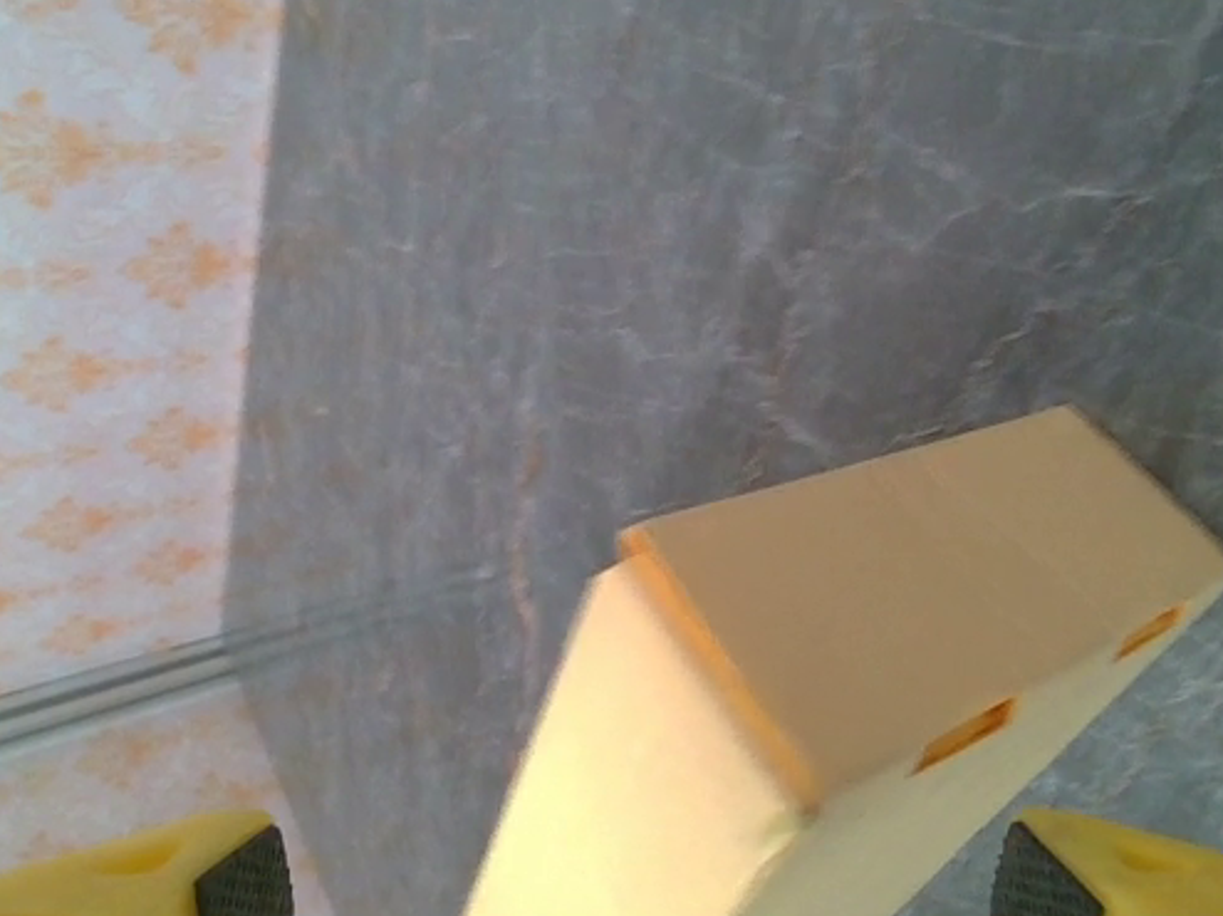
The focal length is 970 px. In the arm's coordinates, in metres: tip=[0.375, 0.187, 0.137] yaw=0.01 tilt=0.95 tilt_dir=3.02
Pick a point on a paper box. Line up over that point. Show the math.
Paper box: at (825, 647)
Going straight down, the gripper lands at: (858, 743)
Offset right in the image ≈ -0.009 m
Offset up in the image ≈ 0.007 m
Image right, in the arm's axes = (cos(yaw), sin(yaw)) = (cos(0.01), sin(0.01)) = (1.000, 0.010)
Image up, in the arm's axes = (-sin(yaw), cos(yaw)) = (-0.010, 1.000)
Move = offset right * image right + offset up * image up = -0.009 * (1.000, 0.010) + 0.007 * (-0.010, 1.000) = (-0.009, 0.007) m
Goal = tip + move = (0.375, 0.187) + (-0.009, 0.007) = (0.366, 0.194) m
Length of the move = sqrt((-0.009)^2 + 0.007^2) = 0.011 m
Lined up already (within 0.02 m)? 0.011 < 0.02, so yes
